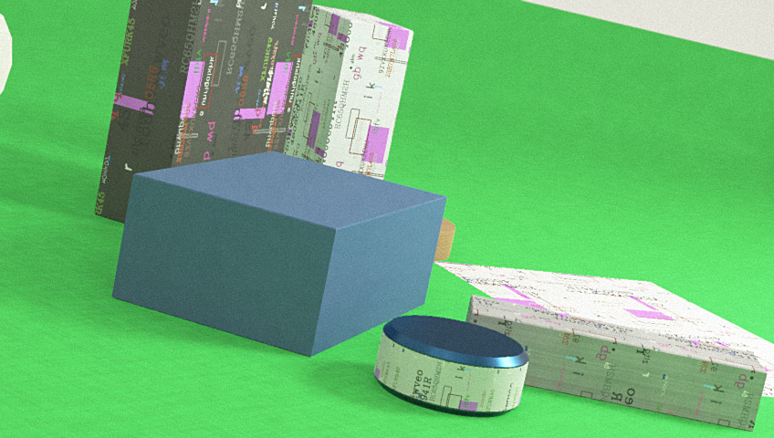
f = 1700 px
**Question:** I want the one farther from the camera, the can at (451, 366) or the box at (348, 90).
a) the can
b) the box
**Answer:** b) the box

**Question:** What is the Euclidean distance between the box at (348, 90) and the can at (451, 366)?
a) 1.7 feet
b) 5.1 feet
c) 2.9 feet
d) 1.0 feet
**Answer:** a) 1.7 feet

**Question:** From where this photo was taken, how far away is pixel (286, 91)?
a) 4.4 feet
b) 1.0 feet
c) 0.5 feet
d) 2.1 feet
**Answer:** a) 4.4 feet

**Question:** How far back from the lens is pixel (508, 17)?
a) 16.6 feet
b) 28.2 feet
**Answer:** a) 16.6 feet

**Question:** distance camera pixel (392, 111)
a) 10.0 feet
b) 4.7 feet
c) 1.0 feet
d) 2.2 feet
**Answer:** b) 4.7 feet

